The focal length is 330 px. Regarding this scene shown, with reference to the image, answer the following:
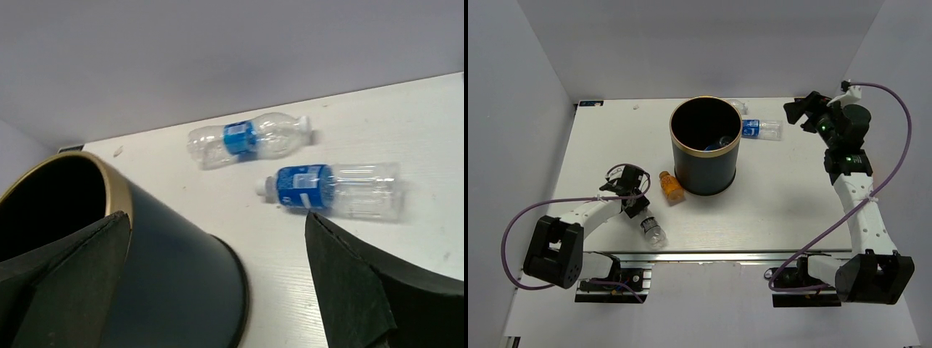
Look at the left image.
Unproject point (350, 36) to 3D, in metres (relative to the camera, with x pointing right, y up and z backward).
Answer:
(0.174, 0.203, -0.486)

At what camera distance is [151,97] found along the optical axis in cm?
68.9

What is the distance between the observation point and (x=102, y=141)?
0.871 m

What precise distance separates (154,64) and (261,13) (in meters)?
0.228

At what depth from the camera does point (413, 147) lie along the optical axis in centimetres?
47.2

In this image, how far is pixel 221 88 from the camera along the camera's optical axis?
0.630m

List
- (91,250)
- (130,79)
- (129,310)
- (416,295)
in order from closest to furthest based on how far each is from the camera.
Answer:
(416,295) < (91,250) < (129,310) < (130,79)

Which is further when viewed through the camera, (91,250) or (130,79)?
(130,79)

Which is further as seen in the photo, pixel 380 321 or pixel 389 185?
pixel 389 185

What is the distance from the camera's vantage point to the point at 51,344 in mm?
85

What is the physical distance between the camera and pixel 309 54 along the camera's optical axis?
526 millimetres

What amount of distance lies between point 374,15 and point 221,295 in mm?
426

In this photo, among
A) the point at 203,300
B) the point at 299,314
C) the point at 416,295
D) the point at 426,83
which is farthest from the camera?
the point at 426,83

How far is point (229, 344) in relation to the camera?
42.6cm

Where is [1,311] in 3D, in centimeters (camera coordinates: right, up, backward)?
(-4.8, -2.9, -6.6)

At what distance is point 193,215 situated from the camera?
59.5 centimetres

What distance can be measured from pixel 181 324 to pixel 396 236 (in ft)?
0.954

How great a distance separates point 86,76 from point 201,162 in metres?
0.294

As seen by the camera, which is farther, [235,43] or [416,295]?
[235,43]

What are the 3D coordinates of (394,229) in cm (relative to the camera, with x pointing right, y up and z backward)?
(21.3, -7.4, -42.7)

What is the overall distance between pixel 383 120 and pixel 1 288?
545mm

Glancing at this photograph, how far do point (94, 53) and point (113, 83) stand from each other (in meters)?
0.076

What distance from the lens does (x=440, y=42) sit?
46.7 centimetres
